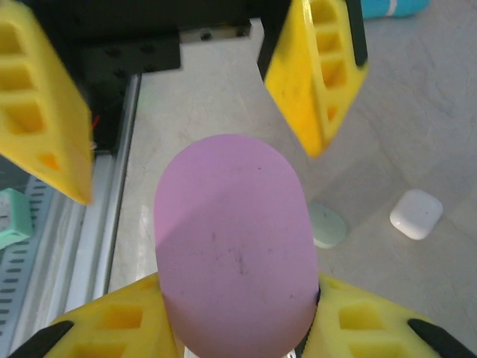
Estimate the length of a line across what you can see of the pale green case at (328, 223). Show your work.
Actual size ~ 4.6 cm
Edge pixels: (325, 206), (333, 246)
Size in the image = sqrt((333 - 325)**2 + (246 - 206)**2) = 41 px
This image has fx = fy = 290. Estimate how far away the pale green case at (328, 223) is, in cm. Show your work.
Distance from the camera = focal length * actual size / size in the image = 290 * 4.6 / 41 = 32.5 cm
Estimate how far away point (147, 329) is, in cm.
6.1
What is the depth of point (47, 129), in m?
0.09
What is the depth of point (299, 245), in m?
0.07
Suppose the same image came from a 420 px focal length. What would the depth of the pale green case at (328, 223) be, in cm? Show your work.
Distance from the camera = focal length * actual size / size in the image = 420 * 4.6 / 41 = 47.1 cm
